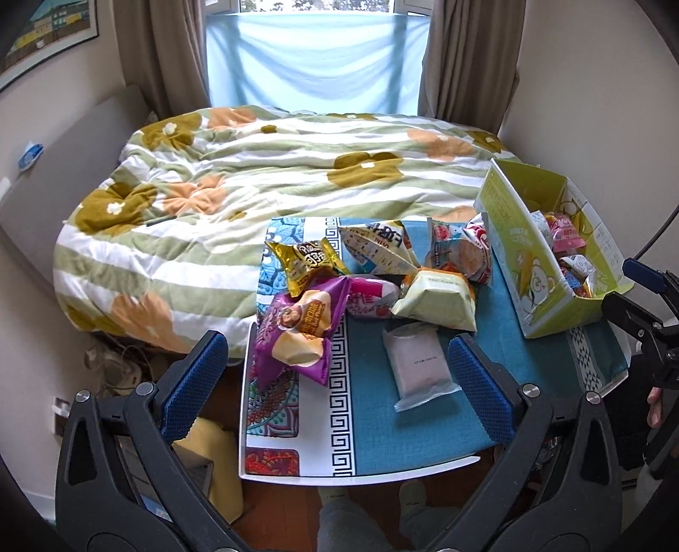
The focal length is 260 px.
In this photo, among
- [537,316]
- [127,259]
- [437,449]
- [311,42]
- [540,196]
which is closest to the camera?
[437,449]

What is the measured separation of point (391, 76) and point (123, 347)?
189.7cm

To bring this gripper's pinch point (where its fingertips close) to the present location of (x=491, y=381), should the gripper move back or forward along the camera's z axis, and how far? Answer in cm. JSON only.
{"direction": "back", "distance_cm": 5.7}

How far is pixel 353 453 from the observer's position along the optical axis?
0.24 meters

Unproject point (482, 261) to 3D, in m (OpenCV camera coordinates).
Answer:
(0.208, 0.002, 0.341)

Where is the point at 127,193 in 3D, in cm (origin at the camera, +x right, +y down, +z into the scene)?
(-76.5, -24.2, 69.3)

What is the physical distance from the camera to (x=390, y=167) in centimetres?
86.2

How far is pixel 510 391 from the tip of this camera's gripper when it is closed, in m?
0.09

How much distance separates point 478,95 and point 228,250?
155.7 centimetres

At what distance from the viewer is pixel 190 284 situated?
1.971 feet

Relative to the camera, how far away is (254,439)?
23.1 centimetres

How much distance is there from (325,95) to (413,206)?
3.347ft

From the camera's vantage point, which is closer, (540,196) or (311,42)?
(540,196)

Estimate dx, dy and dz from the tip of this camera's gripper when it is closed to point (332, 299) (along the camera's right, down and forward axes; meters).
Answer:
(-0.007, 0.009, 0.156)

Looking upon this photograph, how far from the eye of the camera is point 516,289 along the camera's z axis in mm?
349

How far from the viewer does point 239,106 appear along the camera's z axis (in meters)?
1.08

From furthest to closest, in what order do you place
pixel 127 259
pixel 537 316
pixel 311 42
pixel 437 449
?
pixel 311 42 > pixel 127 259 > pixel 537 316 > pixel 437 449

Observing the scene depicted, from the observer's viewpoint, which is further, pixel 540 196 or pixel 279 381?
pixel 540 196

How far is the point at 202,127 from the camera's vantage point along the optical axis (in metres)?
0.94

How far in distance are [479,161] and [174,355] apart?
146.5cm

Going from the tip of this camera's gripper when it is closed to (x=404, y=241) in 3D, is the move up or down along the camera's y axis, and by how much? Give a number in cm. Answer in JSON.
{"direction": "up", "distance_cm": 6.2}

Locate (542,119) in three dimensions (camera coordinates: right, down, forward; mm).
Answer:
(1032, -711, 874)

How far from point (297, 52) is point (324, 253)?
136.6cm

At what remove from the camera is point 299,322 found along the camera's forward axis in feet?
0.86

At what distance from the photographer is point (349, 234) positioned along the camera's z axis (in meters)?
0.33

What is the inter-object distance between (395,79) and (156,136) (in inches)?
51.50

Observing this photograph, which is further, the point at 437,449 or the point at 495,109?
the point at 495,109
